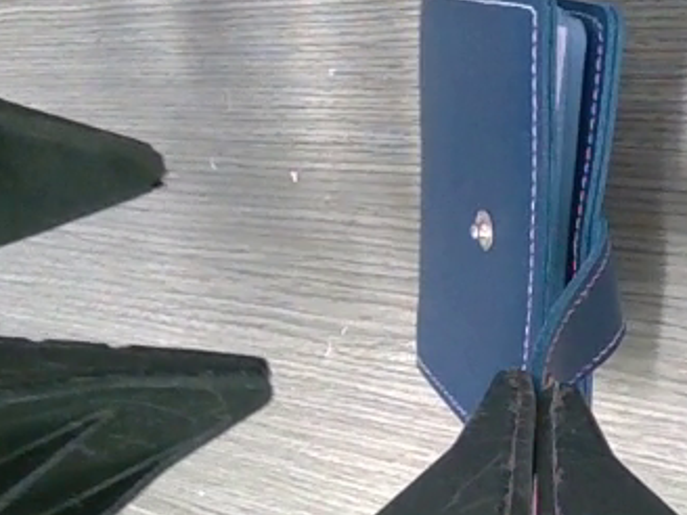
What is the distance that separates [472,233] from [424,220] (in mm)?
27

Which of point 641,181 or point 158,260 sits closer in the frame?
point 641,181

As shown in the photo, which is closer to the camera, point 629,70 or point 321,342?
point 629,70

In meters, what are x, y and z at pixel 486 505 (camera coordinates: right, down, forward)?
(0.014, 0.025, 0.089)

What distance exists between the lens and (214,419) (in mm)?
214

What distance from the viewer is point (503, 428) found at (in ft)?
0.376

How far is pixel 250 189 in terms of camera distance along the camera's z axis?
303 millimetres

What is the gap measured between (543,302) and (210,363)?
75 millimetres

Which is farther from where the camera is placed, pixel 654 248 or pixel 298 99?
pixel 298 99

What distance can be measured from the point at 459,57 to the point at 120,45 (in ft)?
0.520

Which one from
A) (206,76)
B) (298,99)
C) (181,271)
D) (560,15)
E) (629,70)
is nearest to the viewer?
(560,15)

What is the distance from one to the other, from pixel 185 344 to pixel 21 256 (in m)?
0.091

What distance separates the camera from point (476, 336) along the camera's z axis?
211 millimetres

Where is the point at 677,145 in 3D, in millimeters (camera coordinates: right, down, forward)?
(79, -27, 205)

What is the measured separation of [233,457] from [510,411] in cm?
23.4

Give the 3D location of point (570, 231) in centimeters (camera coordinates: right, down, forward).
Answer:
(4.6, -0.5, 17.9)

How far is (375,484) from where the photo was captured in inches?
11.82

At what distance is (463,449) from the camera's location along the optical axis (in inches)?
4.26

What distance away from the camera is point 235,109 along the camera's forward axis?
297 mm

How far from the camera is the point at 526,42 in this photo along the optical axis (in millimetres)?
173

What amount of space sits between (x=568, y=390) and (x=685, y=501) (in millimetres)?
119

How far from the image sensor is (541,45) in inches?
6.70

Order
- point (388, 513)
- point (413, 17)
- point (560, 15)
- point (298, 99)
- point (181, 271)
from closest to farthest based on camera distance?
point (388, 513), point (560, 15), point (413, 17), point (298, 99), point (181, 271)
